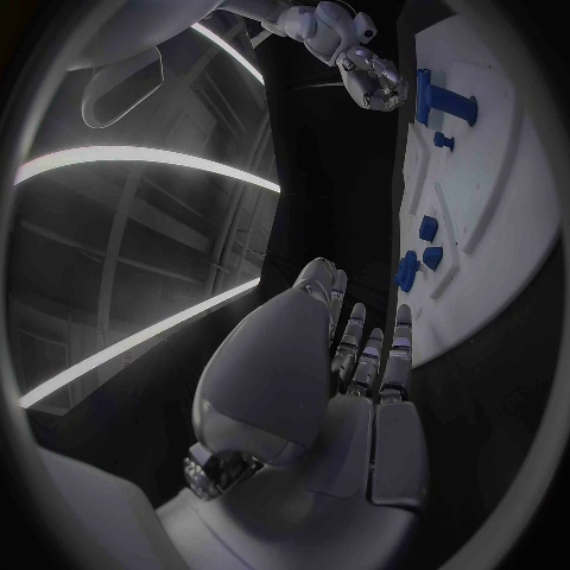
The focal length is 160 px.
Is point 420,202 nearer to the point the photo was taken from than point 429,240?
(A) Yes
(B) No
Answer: B
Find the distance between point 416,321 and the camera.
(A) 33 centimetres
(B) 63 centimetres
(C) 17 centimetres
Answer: C
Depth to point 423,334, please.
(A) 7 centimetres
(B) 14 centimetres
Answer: B
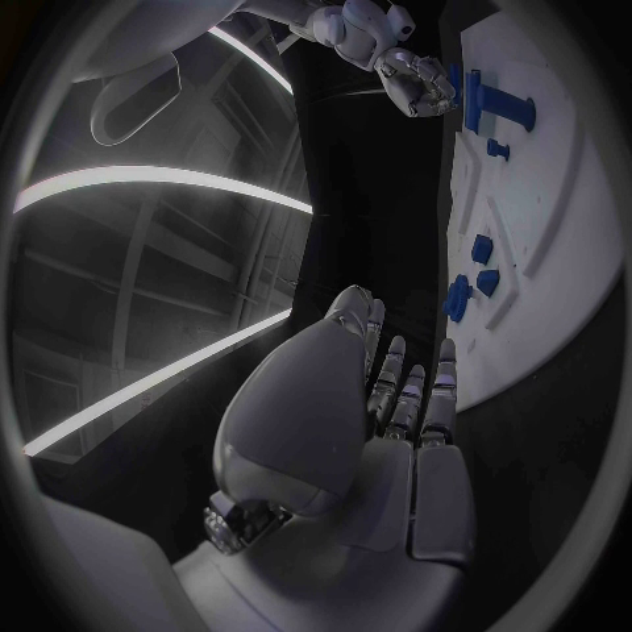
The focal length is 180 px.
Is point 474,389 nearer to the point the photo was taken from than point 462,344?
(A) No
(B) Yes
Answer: B
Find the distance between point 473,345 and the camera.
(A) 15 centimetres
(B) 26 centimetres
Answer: A
